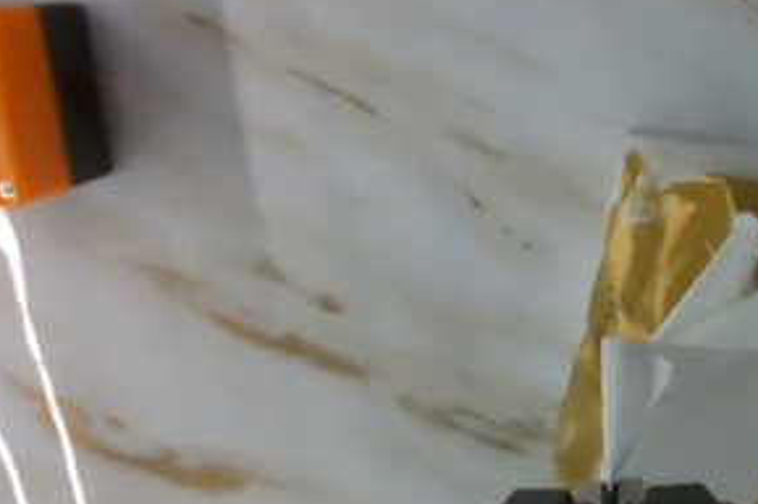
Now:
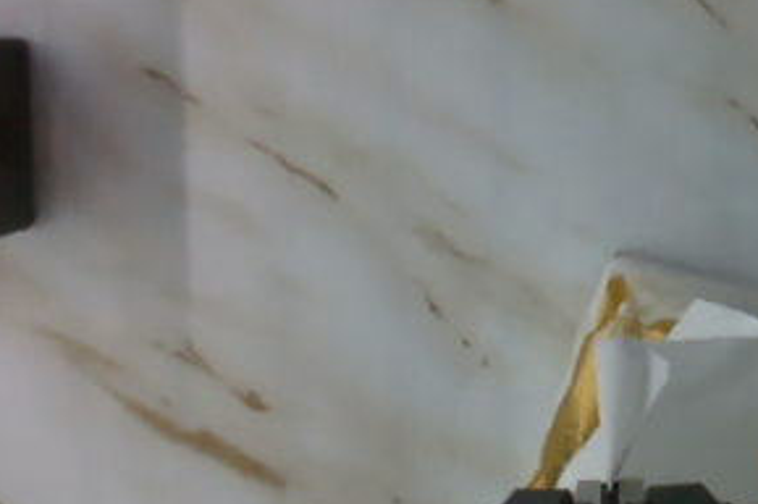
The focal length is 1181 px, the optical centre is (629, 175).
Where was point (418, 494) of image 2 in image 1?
[482, 369]
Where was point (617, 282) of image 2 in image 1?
[633, 157]
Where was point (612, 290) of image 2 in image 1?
[629, 165]
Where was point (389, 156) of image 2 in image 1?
[416, 69]
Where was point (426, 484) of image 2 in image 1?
[488, 359]
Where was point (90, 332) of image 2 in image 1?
[175, 259]
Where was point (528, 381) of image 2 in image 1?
[566, 258]
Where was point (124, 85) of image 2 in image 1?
[173, 35]
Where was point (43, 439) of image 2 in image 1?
[148, 359]
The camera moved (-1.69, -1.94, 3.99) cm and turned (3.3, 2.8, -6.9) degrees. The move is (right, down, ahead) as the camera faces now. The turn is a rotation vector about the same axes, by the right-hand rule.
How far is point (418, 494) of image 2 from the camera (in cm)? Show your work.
In image 1: (482, 369)
Lens distortion: small
With the camera's turn undone = (482, 369) rotated by (-3.3, -2.8, 6.9) degrees = (394, 418)
Parallax in y = 418 - 494 = -76 px
Pixels from centre = 418 - 175 = 243 px
Depth = (focal length * move down - pixels from centre * move ahead) / parallax = (1181 * (-1.94) - 243 * 3.99) / (-76) = (-2291.14 - 969.57) / (-76) = -3260.71 / (-76) = 42.9 cm
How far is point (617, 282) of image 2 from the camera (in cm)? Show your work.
In image 1: (633, 157)
Lens distortion: small
With the camera's turn undone = (633, 157) rotated by (-3.3, -2.8, 6.9) degrees = (573, 222)
Parallax in y = 222 - 282 = -60 px
Pixels from centre = 222 - 175 = 47 px
Depth = (focal length * move down - pixels from centre * move ahead) / parallax = (1181 * (-1.94) - 47 * 3.99) / (-60) = (-2291.14 - 187.53) / (-60) = -2478.67 / (-60) = 41.3 cm
